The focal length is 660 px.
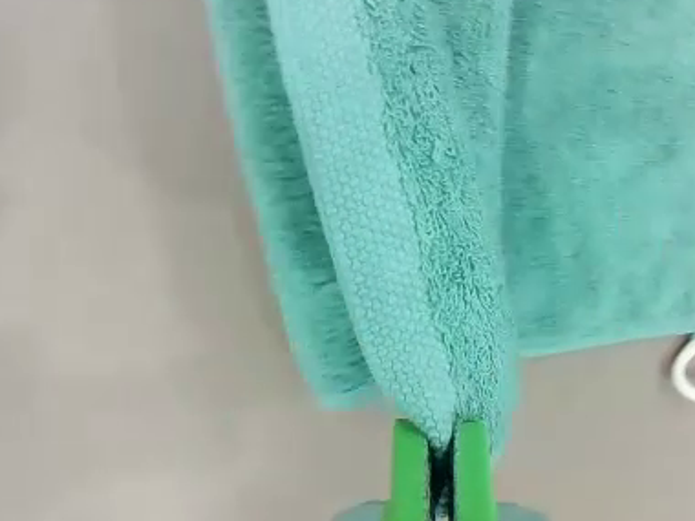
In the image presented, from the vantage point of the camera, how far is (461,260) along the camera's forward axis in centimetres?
13.9

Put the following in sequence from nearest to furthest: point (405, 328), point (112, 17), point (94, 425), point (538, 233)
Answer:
point (405, 328)
point (112, 17)
point (538, 233)
point (94, 425)

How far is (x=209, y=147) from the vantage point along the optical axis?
0.208 meters

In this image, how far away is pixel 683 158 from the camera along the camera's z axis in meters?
0.207

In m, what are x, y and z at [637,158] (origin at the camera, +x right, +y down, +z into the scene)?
(0.097, -0.035, 0.207)

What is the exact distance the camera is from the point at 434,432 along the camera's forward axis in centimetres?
13.5

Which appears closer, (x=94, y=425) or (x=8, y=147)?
(x=8, y=147)

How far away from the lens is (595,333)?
0.752 feet

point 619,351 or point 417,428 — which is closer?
point 417,428

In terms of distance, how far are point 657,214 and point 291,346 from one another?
0.137 m

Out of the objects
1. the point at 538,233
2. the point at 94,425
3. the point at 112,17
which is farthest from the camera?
the point at 94,425

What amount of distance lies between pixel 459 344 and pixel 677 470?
0.182m

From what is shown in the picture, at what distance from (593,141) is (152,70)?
14.5 centimetres

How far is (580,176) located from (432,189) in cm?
9.4

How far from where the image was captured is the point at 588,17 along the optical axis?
19.2 centimetres

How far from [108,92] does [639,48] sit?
0.173 meters

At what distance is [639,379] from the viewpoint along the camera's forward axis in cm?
23.7

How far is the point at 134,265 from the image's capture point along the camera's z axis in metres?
0.222

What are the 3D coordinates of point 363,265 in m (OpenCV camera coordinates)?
(0.003, 0.001, 0.137)

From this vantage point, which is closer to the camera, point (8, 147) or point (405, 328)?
point (405, 328)

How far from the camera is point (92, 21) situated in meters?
0.194

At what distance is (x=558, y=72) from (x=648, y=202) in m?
0.057

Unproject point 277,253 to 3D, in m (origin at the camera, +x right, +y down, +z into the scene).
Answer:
(-0.023, -0.002, 0.211)
